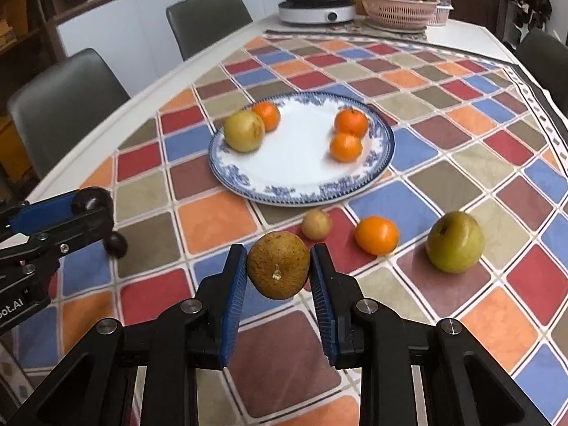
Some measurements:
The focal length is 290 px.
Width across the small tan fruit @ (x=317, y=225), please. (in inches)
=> 1 in.
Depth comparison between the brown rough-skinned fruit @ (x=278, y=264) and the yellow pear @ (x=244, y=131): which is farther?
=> The yellow pear.
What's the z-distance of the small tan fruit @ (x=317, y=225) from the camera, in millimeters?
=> 230 mm.
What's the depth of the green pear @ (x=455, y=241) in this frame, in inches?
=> 7 in.
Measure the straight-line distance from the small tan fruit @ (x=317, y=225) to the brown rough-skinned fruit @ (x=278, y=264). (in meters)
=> 0.13 m.
